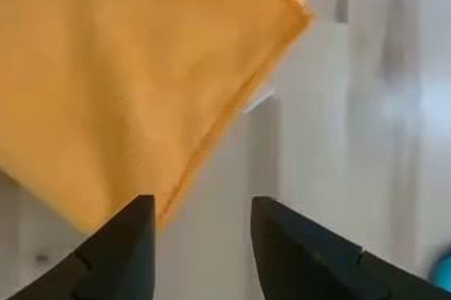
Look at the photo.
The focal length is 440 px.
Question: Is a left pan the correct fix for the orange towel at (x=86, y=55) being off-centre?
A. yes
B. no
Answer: A

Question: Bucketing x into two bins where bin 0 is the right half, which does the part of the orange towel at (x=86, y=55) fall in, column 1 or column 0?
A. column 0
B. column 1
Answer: B

